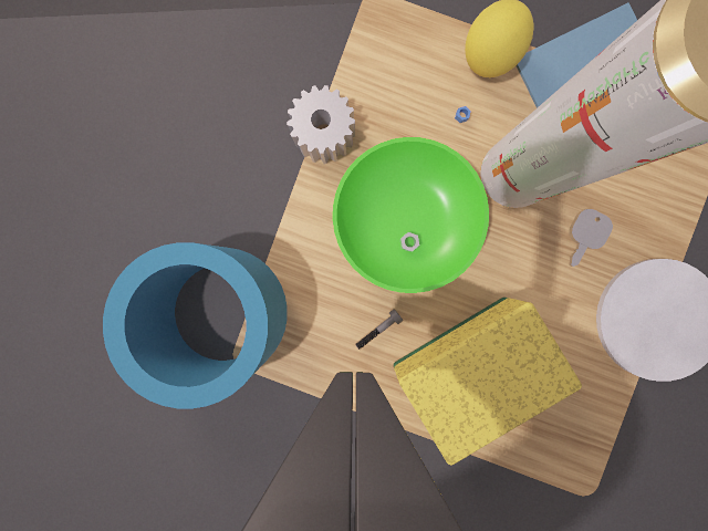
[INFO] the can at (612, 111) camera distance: 106 millimetres
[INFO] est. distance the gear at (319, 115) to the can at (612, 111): 168 millimetres
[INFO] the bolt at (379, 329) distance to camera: 211 millimetres
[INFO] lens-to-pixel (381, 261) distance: 211 millimetres
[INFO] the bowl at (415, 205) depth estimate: 215 millimetres
